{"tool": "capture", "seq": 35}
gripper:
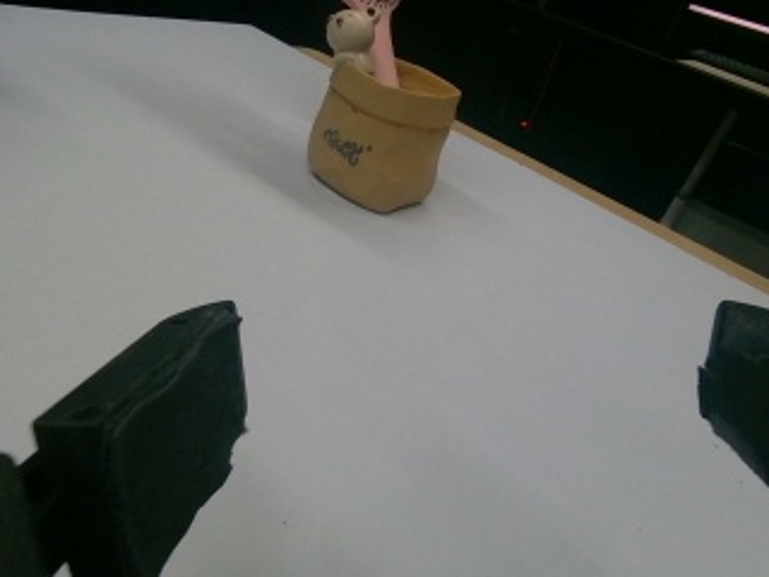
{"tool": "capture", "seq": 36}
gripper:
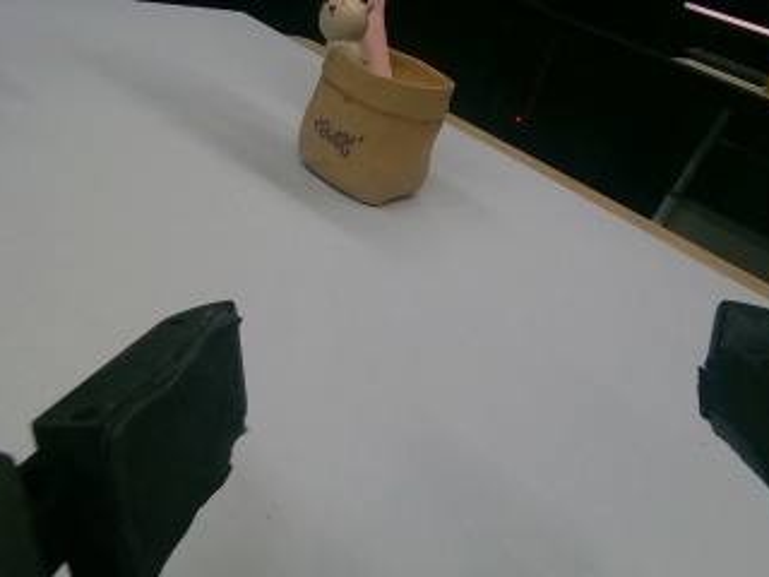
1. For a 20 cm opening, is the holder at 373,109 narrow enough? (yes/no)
Yes.
